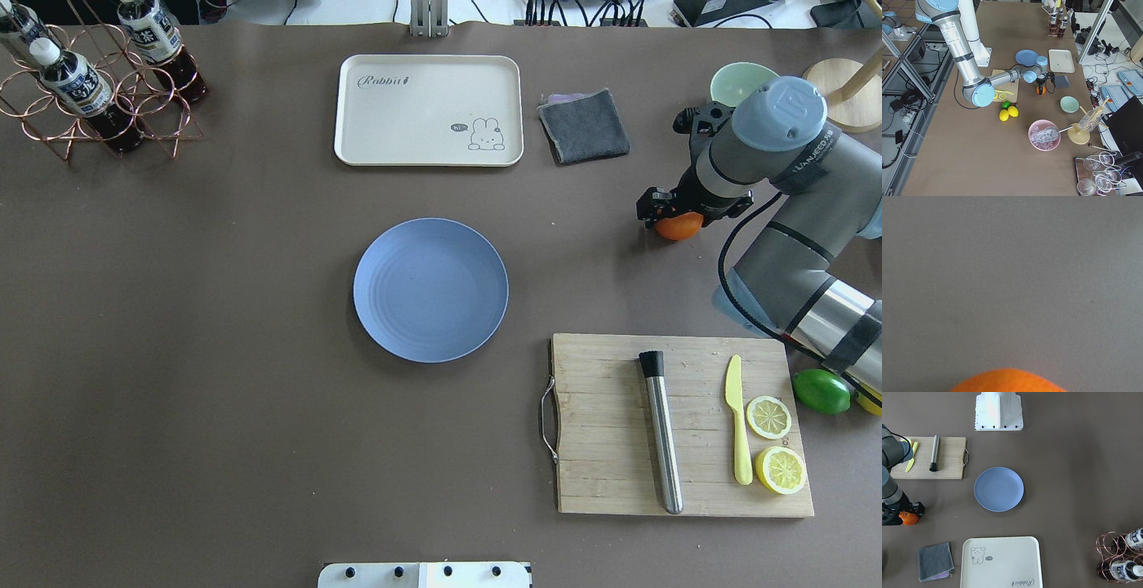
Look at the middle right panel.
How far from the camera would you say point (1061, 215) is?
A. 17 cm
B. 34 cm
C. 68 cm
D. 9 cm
A.
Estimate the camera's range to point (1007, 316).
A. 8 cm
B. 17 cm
B.
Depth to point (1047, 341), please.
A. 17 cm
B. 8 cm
A.
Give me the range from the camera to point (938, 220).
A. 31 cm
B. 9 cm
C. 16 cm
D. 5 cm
C.
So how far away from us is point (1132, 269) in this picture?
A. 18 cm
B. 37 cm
A.
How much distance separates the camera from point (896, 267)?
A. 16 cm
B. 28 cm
A.
